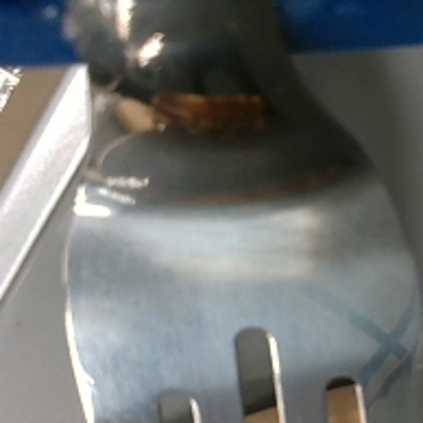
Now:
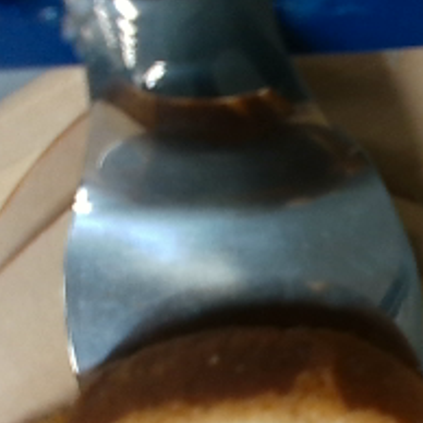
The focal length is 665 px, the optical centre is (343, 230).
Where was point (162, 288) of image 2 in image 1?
moved
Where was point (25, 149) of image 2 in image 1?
out of view
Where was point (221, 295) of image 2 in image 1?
moved
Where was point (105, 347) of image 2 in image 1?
moved
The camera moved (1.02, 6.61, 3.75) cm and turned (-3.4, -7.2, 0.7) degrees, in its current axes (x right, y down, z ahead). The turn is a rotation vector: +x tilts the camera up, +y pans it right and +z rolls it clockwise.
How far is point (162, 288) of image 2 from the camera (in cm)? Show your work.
In image 1: it moved, so can't triangulate
Estimated depth ≈ 7.3 cm
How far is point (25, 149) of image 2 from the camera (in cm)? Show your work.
In image 1: out of view, so can't triangulate
Estimated depth ≈ 9.6 cm
